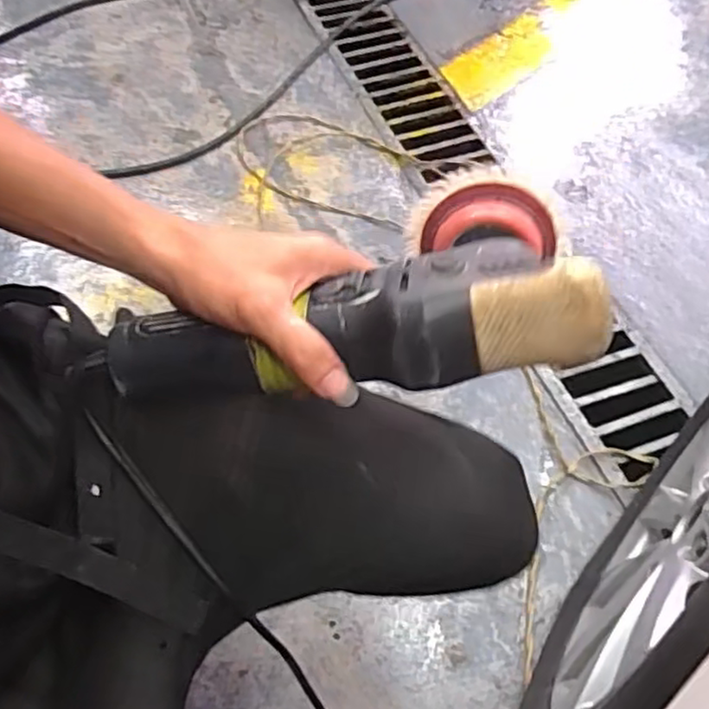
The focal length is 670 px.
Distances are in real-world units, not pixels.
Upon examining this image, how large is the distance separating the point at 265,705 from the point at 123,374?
1.537 feet

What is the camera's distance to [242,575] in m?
0.49

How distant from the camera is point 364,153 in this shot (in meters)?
1.27

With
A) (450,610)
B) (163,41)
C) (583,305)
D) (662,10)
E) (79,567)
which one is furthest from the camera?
(662,10)

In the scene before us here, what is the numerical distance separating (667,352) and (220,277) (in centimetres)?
87.7

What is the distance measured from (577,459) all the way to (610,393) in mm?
135

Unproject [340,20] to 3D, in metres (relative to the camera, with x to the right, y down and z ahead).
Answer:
(-0.033, -0.762, 1.537)

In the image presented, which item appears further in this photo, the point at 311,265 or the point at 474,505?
the point at 474,505

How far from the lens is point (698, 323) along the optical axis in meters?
1.09

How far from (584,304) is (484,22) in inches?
57.09

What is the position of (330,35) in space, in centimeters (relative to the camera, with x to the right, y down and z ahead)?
(-5.3, -71.6, 151.1)

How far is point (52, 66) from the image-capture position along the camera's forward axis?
4.301 ft

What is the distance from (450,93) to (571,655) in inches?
42.87

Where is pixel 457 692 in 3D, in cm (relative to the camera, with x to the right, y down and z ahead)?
(11.4, 37.2, 74.3)

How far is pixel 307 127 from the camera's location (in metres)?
1.29

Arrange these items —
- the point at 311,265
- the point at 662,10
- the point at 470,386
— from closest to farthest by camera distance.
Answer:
the point at 311,265 < the point at 470,386 < the point at 662,10

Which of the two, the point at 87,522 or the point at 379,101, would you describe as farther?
the point at 379,101

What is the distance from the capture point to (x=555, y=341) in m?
0.36

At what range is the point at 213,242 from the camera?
39.0 cm

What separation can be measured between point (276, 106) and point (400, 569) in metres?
1.06

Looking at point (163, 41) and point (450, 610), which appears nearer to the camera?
point (450, 610)

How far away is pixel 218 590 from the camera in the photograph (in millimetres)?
483

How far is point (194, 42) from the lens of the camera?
1428 mm
